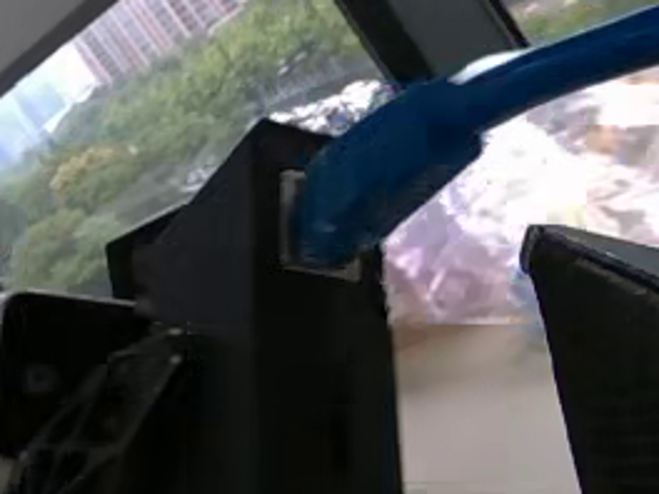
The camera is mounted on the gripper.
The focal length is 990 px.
I want to know how far the point at x=410, y=183 is from the camera. [cm] Roughly is fine. Write numbers in words.
=> Eleven centimetres
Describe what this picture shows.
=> A blue cable is plugged into a black device in a blurry, tilted close-up, with a shiny crumpled pile behind it and trees and tall buildings visible through a window.
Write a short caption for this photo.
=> Blue cable plugged into black equipment by a window
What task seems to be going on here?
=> Unclear, possibly handling a plugged-in blue cable
Is it the case that the point at x=605, y=158 lies farther from the camera than the spot at x=263, y=370?
=> Yes
